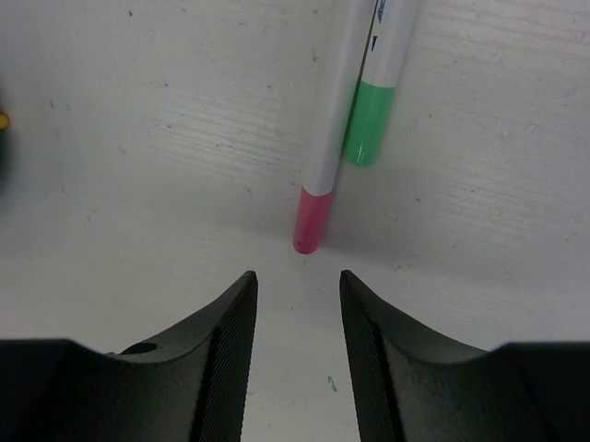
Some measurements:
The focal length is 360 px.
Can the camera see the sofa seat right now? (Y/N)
N
Quick one: depth of the spot at pixel (191, 52) (millimeters)? Leave out the unit.
142
Quick one: depth of the spot at pixel (316, 331) (millimeters)? Leave out the unit.
197
Find the green-capped pen and give the pixel.
(377, 93)
